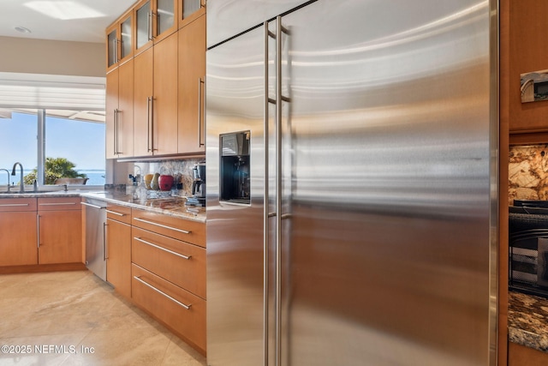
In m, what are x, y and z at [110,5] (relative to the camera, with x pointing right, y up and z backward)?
(-1.61, 1.75, -3.02)

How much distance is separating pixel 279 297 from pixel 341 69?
0.93m

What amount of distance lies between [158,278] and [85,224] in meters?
1.84

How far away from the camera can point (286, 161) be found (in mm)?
1247

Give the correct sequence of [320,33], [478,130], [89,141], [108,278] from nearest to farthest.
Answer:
1. [478,130]
2. [320,33]
3. [108,278]
4. [89,141]

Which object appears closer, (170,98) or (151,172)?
(170,98)

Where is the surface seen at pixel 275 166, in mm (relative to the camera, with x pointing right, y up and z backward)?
(5, 68, -1285)

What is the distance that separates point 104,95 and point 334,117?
402cm

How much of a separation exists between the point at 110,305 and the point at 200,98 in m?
1.98

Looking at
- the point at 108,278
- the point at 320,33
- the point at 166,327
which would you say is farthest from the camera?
the point at 108,278

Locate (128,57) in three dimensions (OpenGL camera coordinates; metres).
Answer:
(-1.49, 1.29, -3.13)

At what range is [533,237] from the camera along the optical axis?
98 centimetres

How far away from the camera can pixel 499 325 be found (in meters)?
0.81

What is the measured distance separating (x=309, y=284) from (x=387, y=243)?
37cm

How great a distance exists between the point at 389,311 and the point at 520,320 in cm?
34

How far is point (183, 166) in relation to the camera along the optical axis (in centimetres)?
317

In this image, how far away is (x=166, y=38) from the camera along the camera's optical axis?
2.59 meters

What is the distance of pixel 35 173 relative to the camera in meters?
4.10

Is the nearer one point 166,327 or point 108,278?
point 166,327

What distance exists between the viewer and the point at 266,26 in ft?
4.28

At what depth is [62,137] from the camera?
420cm

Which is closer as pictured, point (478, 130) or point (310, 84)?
point (478, 130)

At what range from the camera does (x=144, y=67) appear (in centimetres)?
289
